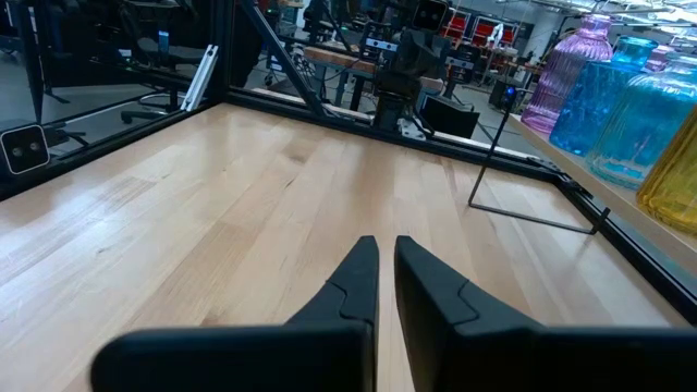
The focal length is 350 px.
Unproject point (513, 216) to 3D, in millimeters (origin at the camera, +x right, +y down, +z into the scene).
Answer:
(257, 31, 537)

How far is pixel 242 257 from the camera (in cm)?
32.7

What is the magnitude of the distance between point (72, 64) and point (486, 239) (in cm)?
91.5

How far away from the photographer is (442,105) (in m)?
2.903

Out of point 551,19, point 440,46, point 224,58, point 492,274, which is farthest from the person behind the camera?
point 551,19

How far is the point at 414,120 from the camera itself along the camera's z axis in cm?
74.7

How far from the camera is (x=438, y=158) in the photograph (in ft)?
2.321

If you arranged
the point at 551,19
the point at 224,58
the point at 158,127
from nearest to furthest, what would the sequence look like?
the point at 158,127
the point at 224,58
the point at 551,19

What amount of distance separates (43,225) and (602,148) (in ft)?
1.573

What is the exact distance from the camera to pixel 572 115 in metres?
0.345

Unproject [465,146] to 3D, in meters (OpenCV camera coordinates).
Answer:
(0.258, -0.107, 0.757)

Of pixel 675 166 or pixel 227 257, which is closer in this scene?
pixel 675 166

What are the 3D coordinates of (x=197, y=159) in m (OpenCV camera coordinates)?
(-0.204, -0.051, 0.486)

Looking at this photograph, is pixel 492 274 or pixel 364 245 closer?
pixel 364 245

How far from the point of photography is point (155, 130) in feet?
1.787

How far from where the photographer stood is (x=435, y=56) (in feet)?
1.581

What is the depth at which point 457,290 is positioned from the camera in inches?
2.74

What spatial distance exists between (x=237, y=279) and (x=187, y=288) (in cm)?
4.0

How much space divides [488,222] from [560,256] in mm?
97

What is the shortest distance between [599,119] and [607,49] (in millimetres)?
100

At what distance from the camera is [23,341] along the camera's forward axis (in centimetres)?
21.6

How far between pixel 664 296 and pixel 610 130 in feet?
0.926

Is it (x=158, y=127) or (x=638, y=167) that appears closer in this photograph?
(x=638, y=167)
